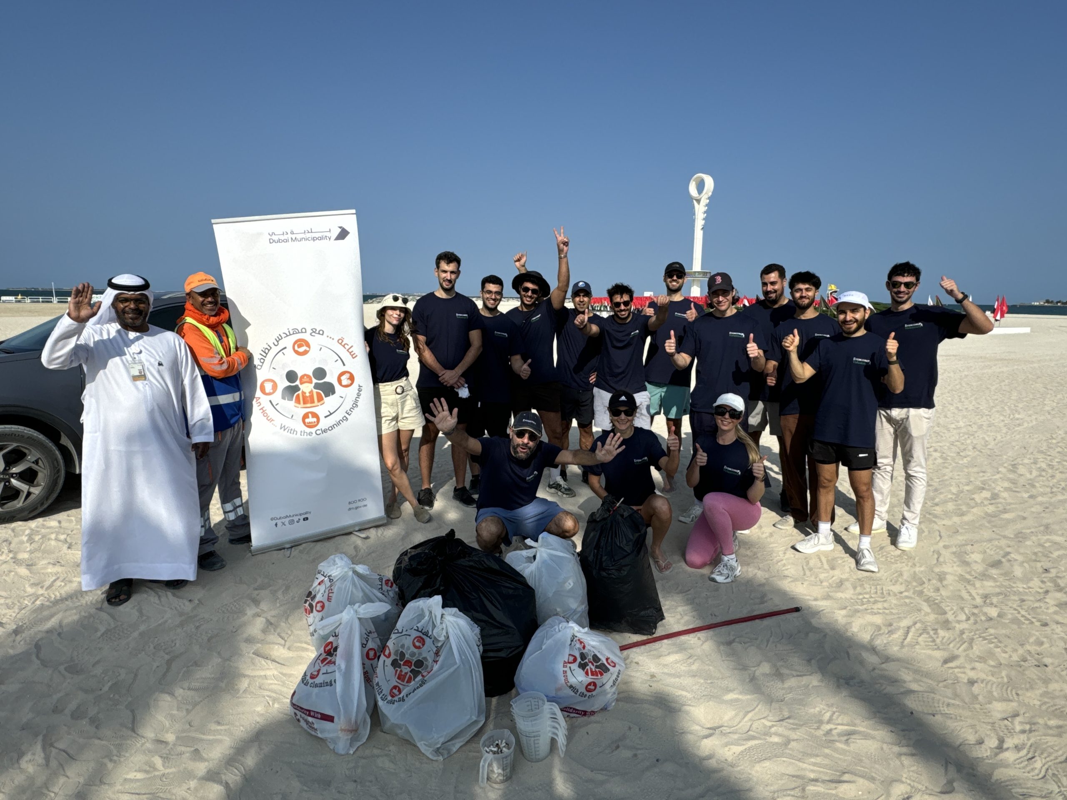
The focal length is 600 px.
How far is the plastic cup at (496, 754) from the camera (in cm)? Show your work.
Edge pixels: (498, 729), (495, 783)
Real span ≈ 21.9 cm
Span in the image = √((498 - 495)² + (783 - 729)²) = 54 px
Depth = focal length × real span / span in the image = 600 × 21.9 / 54 = 243.3 cm
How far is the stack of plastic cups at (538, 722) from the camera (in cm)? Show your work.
Edge pixels: (527, 692), (545, 758)
Real span ≈ 29.3 cm
Span in the image = √((545 - 527)² + (758 - 692)²) = 68 px
Depth = focal length × real span / span in the image = 600 × 29.3 / 68 = 258.5 cm
